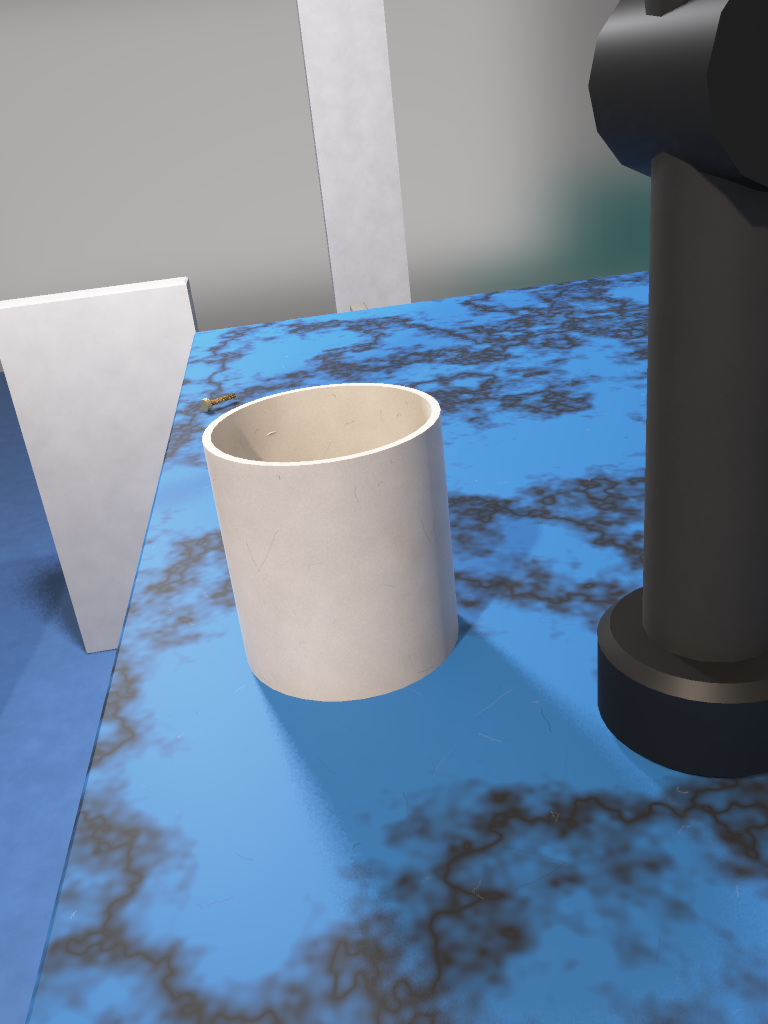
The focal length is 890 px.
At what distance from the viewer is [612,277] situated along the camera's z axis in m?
0.938

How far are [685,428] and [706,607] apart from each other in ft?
0.180

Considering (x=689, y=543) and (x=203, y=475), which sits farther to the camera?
(x=203, y=475)

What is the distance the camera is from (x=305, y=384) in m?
0.699

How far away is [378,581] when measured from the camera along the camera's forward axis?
30.7cm

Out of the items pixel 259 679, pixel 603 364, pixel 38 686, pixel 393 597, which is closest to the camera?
pixel 393 597

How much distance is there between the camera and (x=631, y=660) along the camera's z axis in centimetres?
27.1

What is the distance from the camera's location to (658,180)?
22.4 cm

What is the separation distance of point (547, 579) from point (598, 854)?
15.5 centimetres

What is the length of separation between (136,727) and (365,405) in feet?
0.498

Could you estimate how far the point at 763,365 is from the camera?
227mm

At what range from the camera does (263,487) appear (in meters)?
0.293

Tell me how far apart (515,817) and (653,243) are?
16.7 cm

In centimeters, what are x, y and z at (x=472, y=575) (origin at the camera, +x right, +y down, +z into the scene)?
(4.0, 2.8, 39.8)

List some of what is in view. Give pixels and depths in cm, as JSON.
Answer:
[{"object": "mug", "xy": [337, 537], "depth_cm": 29.7}]

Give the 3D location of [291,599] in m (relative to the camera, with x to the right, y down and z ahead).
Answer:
(-0.032, 0.030, 0.309)

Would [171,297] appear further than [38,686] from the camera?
No

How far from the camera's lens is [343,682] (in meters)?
0.321
